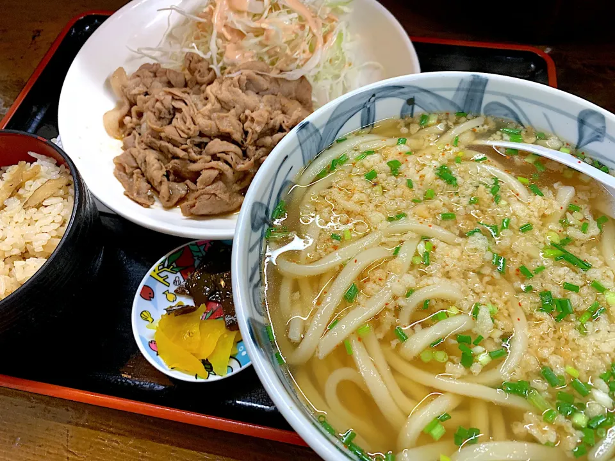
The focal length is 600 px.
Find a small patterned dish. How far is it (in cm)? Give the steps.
Pixel: (164, 298)
Edges: (163, 257), (193, 381)
Size in the image = sqrt((193 - 163)^2 + (381 - 257)^2) = 128 px
Actual size ≈ 8.3 cm
Depth = focal length * actual size / size in the image = 600 * 8.3 / 128 = 38.9 cm
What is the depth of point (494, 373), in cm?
28.8
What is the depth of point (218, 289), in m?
0.382
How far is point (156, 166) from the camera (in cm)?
44.1
